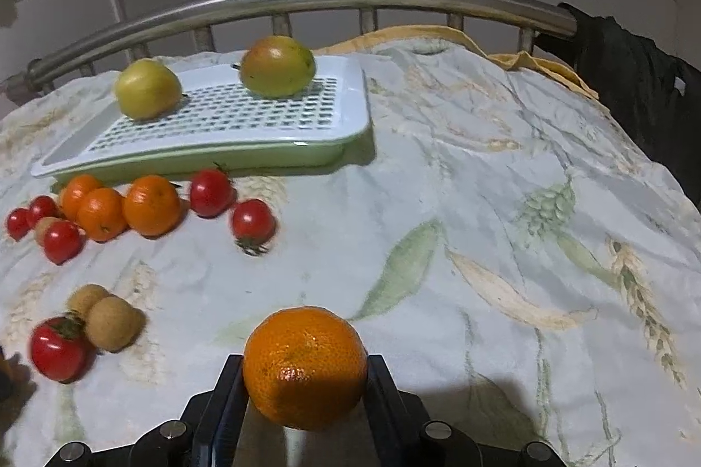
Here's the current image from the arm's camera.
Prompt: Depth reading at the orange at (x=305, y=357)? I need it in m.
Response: 0.100

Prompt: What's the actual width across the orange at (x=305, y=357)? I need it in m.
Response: 0.039

